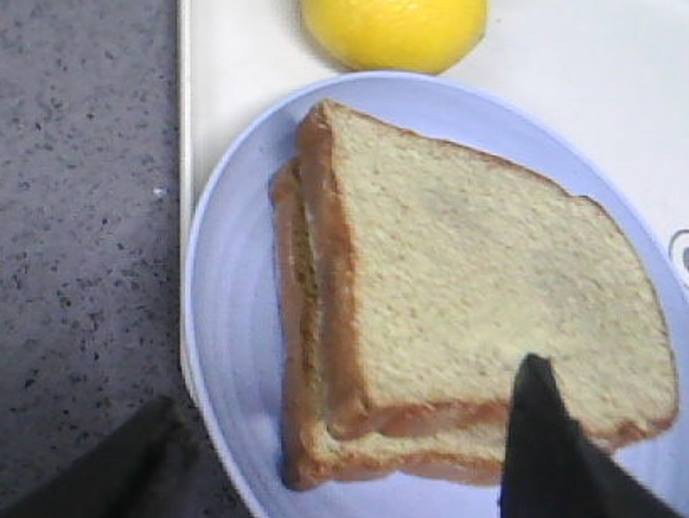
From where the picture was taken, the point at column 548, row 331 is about 25.9 cm away.
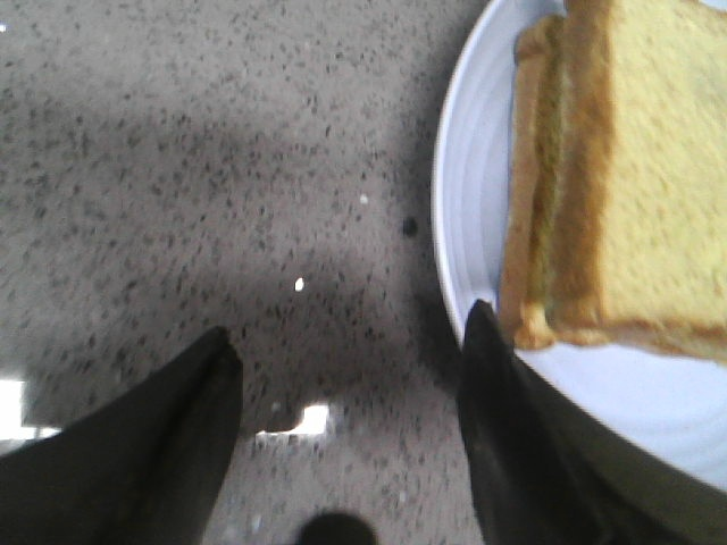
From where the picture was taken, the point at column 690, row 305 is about 15.4 cm away.
